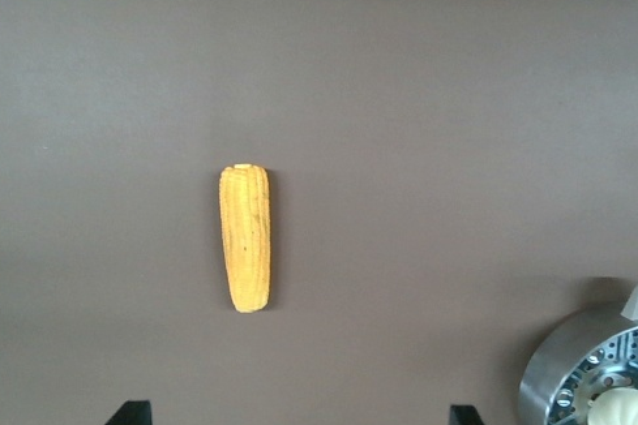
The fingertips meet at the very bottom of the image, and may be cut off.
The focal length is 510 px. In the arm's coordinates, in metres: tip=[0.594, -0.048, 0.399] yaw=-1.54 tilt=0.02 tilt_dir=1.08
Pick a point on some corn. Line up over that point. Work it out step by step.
Corn: at (244, 184)
Going straight down, the gripper lands at: (330, 248)
Gap right in the image ~ -0.084 m
Gap up in the image ~ 0.072 m
Image right, in the arm's axes = (cos(yaw), sin(yaw)) = (cos(-1.54), sin(-1.54)) = (0.031, -1.000)
Image up, in the arm's axes = (-sin(yaw), cos(yaw)) = (1.000, 0.031)
Move = gap right * image right + gap up * image up = -0.084 * (0.031, -1.000) + 0.072 * (1.000, 0.031) = (0.069, 0.086) m
New position = tip + move = (0.594, -0.048) + (0.069, 0.086) = (0.663, 0.038) m
Distance to move = sqrt(0.069**2 + 0.086**2) = 0.110 m
Lined up before the move (within 0.02 m)? 0.110 >= 0.02, so no
